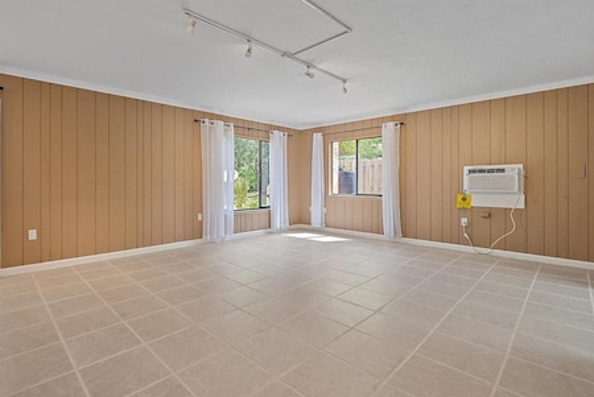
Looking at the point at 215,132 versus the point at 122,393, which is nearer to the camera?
the point at 122,393

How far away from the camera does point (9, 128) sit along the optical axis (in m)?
3.21

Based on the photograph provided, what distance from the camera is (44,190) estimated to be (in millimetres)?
3508

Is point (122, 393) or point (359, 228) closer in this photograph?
point (122, 393)

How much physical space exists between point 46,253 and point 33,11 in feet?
9.15

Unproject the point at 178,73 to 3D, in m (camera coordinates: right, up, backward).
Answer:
(-1.44, 1.51, -3.59)

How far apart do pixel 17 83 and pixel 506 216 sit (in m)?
6.66

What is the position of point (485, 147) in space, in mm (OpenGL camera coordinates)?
(2724, 778, -5131)

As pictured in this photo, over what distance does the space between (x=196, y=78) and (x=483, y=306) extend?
12.6ft

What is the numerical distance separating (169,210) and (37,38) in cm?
289

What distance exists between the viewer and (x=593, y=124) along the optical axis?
438 centimetres

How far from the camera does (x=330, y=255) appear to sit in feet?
15.7

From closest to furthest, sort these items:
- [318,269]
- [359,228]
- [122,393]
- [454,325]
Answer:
[122,393], [454,325], [318,269], [359,228]

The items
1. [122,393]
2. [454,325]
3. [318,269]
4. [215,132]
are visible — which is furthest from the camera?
[215,132]

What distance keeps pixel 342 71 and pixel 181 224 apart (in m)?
3.39

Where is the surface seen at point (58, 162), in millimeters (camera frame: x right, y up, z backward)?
(-3040, 452, -3606)

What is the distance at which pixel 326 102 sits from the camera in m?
5.24

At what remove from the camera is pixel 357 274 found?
380 centimetres

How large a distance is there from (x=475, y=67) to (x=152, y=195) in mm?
4580

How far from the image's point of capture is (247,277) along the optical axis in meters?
3.55

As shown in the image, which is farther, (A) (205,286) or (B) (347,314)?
(A) (205,286)

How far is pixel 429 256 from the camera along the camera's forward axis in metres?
4.86

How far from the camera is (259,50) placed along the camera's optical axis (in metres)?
3.09
